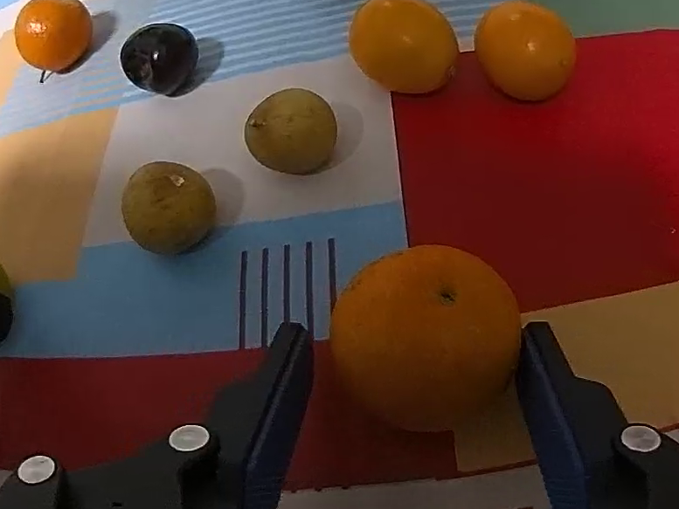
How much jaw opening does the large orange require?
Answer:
0.039 m.
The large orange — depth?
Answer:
0.099 m.
